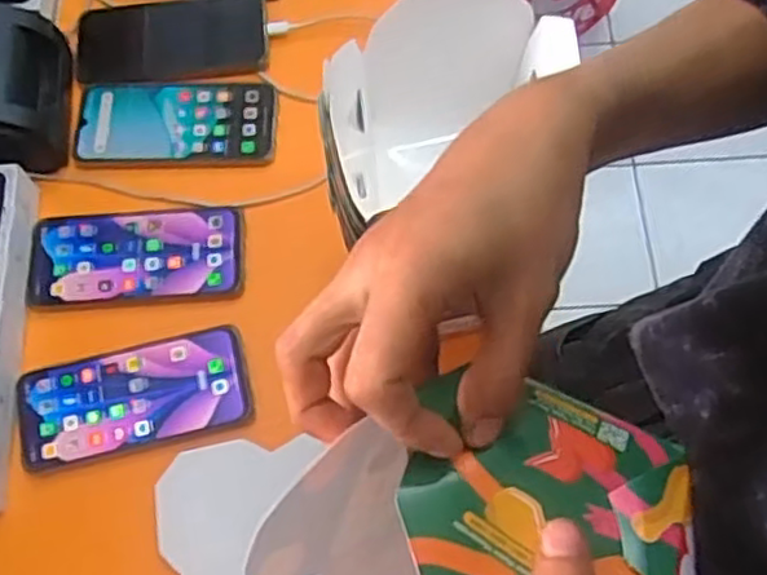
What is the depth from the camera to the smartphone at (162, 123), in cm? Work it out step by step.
Opposite edges: (77, 123), (276, 123)
Physical span parallel to the image plane: about 16.9 cm
Apparent span = 276 - 77 = 199 px
Focal length: about 810 px
Depth = focal length * physical span / apparent span = 810 * 16.9 / 199 = 68.8 cm
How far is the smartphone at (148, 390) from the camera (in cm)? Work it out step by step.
Opposite edges: (19, 425), (245, 371)
Physical span parallel to the image plane: about 17.3 cm
Apparent span = sqrt((245 - 19)^2 + (425 - 371)^2) = 232 px
Depth = focal length * physical span / apparent span = 810 * 17.3 / 232 = 60.4 cm
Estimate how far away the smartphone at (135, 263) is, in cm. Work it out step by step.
Opposite edges: (30, 264), (243, 252)
Physical span parallel to the image plane: about 16.9 cm
Apparent span = sqrt((243 - 30)^2 + (264 - 252)^2) = 213 px
Depth = focal length * physical span / apparent span = 810 * 16.9 / 213 = 64.3 cm
